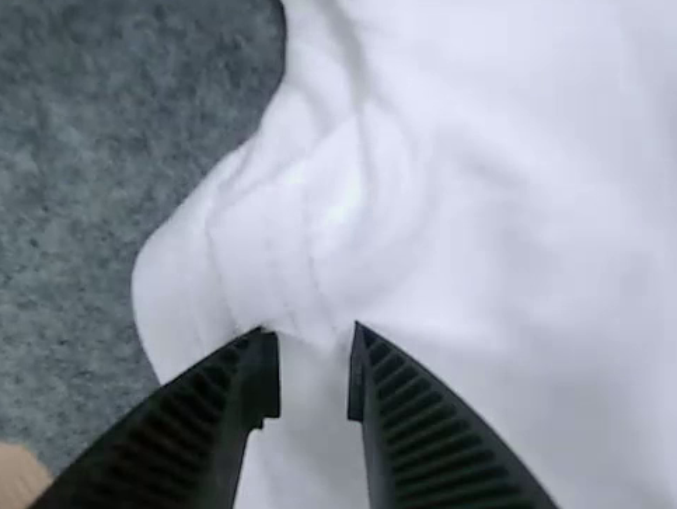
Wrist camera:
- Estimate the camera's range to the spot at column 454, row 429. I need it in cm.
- 9.8 cm
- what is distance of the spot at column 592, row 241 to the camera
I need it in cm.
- 11.8 cm
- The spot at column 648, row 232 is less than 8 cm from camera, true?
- No
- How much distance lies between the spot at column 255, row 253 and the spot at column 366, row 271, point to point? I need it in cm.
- 2.1 cm
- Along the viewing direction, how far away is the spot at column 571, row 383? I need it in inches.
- 5.1 in
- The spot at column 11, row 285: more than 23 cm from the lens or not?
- No
